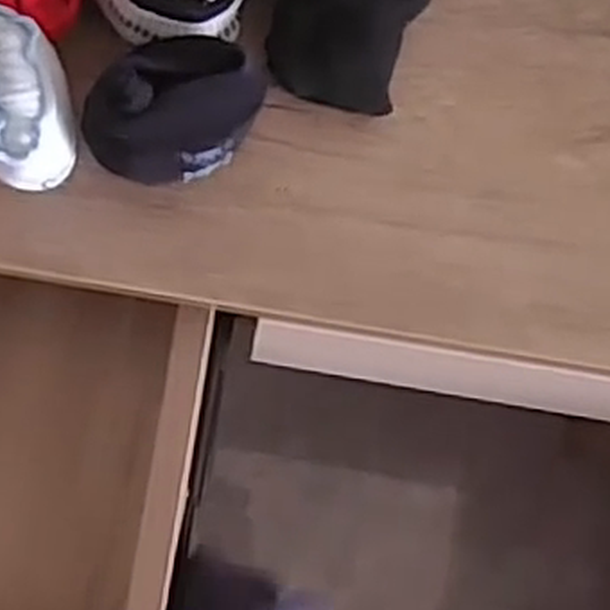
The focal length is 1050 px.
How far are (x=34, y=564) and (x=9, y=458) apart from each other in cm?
5.6

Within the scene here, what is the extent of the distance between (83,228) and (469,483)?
0.799m

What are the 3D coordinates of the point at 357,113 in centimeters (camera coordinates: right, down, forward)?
(2.4, -8.7, 47.1)

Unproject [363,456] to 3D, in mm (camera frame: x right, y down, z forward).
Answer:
(59, 155, 1139)

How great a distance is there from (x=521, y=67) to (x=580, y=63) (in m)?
0.028

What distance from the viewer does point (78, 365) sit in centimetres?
57.7

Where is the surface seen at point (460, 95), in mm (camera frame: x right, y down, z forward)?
(72, -97, 482)

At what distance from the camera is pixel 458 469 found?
1.177 m

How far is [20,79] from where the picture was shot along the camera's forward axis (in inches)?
16.19

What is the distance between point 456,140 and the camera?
0.480 m

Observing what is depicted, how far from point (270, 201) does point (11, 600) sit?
0.855 feet

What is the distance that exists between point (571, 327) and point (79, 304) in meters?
0.262

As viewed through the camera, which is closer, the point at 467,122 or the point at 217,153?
the point at 217,153

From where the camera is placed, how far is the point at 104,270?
1.485 ft

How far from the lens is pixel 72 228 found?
1.496 feet

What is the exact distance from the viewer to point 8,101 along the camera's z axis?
1.355ft

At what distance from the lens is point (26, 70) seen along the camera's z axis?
41.1 cm

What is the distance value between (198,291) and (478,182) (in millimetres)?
137

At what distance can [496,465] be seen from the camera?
116.1cm
